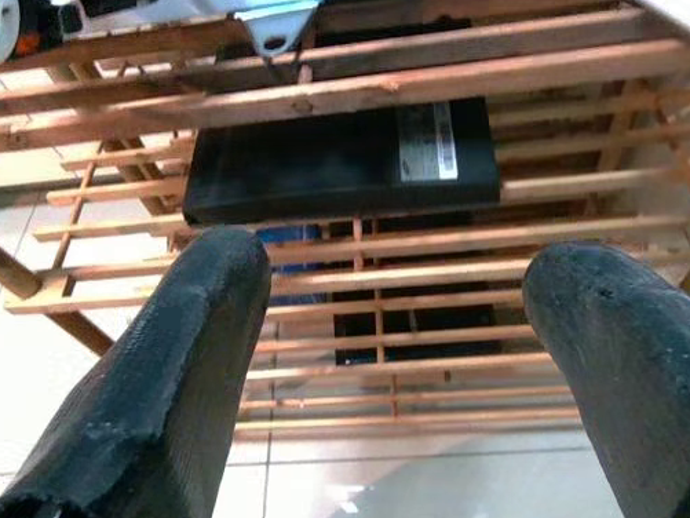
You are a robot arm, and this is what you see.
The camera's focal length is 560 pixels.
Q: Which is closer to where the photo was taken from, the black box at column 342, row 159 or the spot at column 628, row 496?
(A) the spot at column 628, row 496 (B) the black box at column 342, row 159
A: A
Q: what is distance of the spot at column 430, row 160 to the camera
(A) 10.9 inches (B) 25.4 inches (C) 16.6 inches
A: C
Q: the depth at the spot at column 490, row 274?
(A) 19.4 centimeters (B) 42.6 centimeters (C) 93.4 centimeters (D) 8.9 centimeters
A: B
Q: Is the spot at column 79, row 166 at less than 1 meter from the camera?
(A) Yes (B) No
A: A
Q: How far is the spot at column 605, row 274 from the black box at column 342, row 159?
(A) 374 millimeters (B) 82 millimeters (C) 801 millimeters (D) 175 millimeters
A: A
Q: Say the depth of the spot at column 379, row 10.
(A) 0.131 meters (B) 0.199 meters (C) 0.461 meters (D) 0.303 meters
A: D
